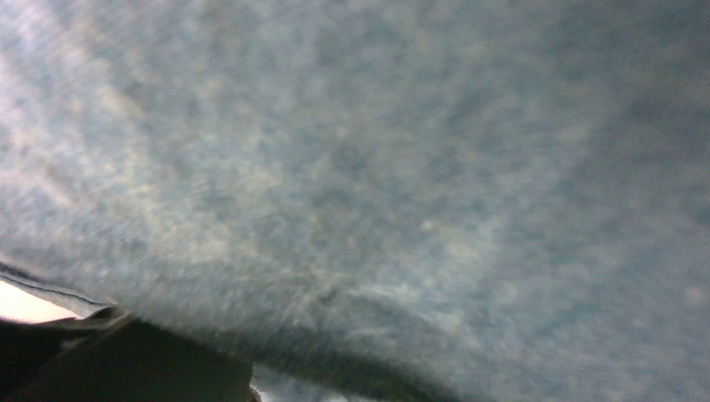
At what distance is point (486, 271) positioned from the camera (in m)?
0.073

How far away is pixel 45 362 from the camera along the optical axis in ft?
0.155

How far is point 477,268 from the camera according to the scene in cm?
7.3

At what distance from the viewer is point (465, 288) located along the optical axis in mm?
74

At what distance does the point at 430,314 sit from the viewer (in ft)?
0.255

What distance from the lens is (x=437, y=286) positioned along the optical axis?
76mm
